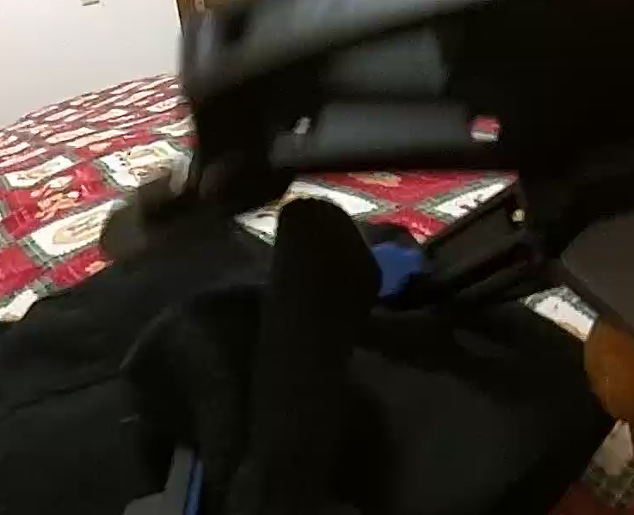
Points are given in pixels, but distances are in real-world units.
Operator: Kindly provide the distance between the spot at pixel (x=505, y=231) and the spot at pixel (x=515, y=363). Tell me briefly.
Robot: Around 4.5cm.
Operator: ok so the spot at pixel (x=505, y=231) and the spot at pixel (x=362, y=27), which one is further away from the camera in this shot
Tell me briefly.
Robot: The spot at pixel (x=505, y=231) is the more distant one.
Operator: Compute the depth of the spot at pixel (x=239, y=439) in camera coordinates. Tell me briefly.
Robot: Roughly 9.2cm from the viewpoint.
Operator: Next: the spot at pixel (x=372, y=204) or the spot at pixel (x=515, y=363), which is closer to the camera? Tell me briefly.
Robot: The spot at pixel (x=515, y=363), it seems.
Operator: Distance of the spot at pixel (x=69, y=84) from the lens? Tell me briefly.
Robot: About 214.7cm.
Operator: Is it more than 4cm from the camera to the spot at pixel (x=278, y=448)? True or false?
Robot: true
